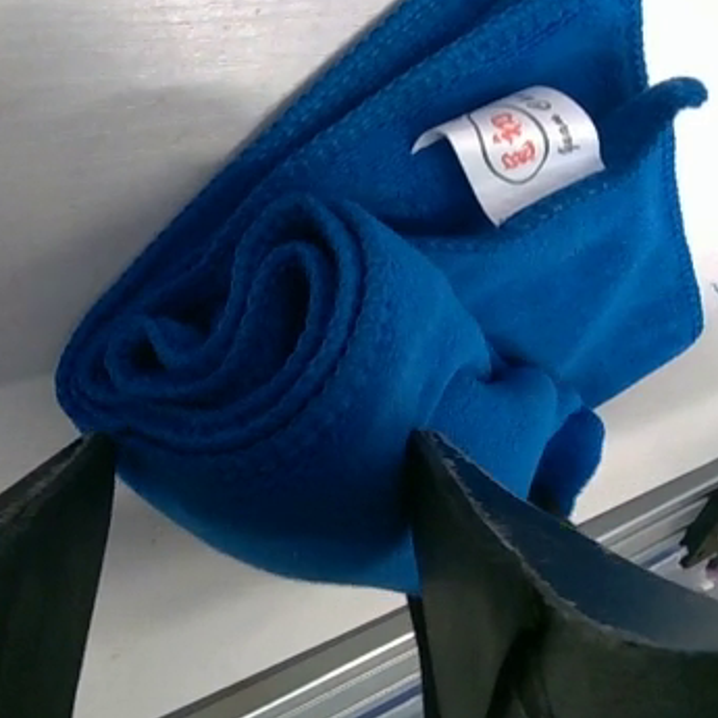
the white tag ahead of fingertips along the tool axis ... 4.1 centimeters
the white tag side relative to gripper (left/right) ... right
